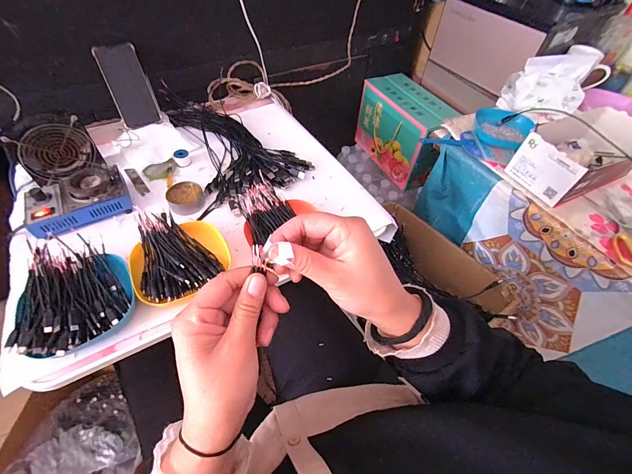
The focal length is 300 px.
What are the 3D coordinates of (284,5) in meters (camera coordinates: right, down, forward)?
(-0.079, -0.586, 0.763)

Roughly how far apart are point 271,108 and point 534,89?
63.0 centimetres

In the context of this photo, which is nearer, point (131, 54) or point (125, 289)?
point (125, 289)

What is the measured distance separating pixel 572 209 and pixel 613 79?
0.486m

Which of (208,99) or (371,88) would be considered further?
(371,88)

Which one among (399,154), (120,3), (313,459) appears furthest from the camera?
(399,154)

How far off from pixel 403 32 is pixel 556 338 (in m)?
0.932

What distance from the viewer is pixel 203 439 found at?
208 millimetres

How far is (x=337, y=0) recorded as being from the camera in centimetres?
79.2

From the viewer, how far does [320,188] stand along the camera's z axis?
0.616 m

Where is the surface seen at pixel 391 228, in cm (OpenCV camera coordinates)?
(14.9, -1.6, 59.5)

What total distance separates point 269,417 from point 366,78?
1010mm

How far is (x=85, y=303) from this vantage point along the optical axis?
1.340ft

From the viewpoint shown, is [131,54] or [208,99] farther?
[208,99]

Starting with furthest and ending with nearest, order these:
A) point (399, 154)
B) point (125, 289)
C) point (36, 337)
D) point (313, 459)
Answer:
1. point (399, 154)
2. point (125, 289)
3. point (36, 337)
4. point (313, 459)

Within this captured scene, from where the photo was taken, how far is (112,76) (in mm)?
625

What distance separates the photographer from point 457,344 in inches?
11.07

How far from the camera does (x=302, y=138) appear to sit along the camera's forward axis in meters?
0.708

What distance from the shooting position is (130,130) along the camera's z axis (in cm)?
65.6

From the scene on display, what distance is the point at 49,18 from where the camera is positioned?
1.904 ft

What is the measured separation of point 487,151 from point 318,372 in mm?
584

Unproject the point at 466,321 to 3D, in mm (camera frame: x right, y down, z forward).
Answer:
(147, 82, 296)

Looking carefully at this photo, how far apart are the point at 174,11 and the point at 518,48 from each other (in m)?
0.784
